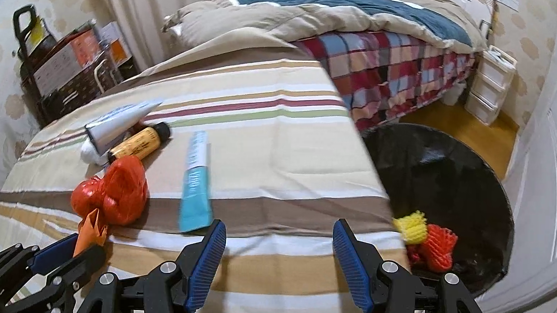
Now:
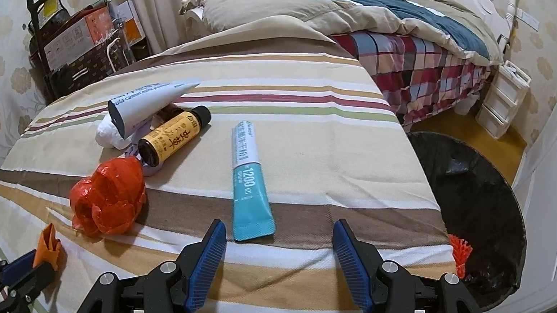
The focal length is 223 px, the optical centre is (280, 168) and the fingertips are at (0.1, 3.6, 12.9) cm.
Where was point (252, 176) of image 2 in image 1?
[198, 178]
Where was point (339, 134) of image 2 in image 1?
[283, 133]
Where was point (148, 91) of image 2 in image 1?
[118, 113]
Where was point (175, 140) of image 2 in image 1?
[134, 152]
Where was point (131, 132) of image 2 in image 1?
[105, 150]
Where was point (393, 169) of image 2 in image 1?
[334, 161]
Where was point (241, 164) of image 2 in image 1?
[190, 168]
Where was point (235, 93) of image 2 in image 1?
[198, 106]
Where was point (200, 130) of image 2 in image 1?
[160, 142]
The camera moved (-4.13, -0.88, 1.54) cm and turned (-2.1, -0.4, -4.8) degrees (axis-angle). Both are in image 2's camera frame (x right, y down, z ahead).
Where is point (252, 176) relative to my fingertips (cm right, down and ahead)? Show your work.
Same point in image 1: (198, 178)
Lens distortion: too large to triangulate
Depth ≈ 13.9 cm
Right of the camera = (x − centre x) × depth ÷ focal length = (252 − 280) × 13.9 ÷ 223 = -1.7 cm
Down from the camera = (y − centre y) × depth ÷ focal length = (176 − 168) × 13.9 ÷ 223 = 0.5 cm
Offset = (right, down, depth) − fingertips = (-1.7, 0.5, 13.9) − (0.1, 3.6, 12.9) = (-1.8, -3.1, 1.0) cm
Would the fingertips close on that exact spot? no
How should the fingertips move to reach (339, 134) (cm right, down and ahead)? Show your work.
Same point in image 1: (283, 133)
Lens distortion: small
With the camera's turn undone = (283, 133) rotated by (2.1, 0.4, 4.8) degrees = (288, 125)
Parallax in x = 288 − 339 = -51 px
Pixels from centre = 288 − 280 = 8 px
Depth = (focal length × move right − pixels from centre × move ahead) ÷ parallax = (223 × (-4.13) − 8 × 1.54) ÷ (-51) = (-920.99 − 12.32) ÷ (-51) = -933.31 ÷ (-51) = 18.3 cm
Right of the camera ≈ 5.0 cm
Down from the camera ≈ -2.9 cm
Offset = (right, down, depth) − fingertips = (5.0, -2.9, 18.3) − (0.1, 3.6, 12.9) = (4.9, -6.5, 5.4) cm
Would the fingertips close on that exact spot? no
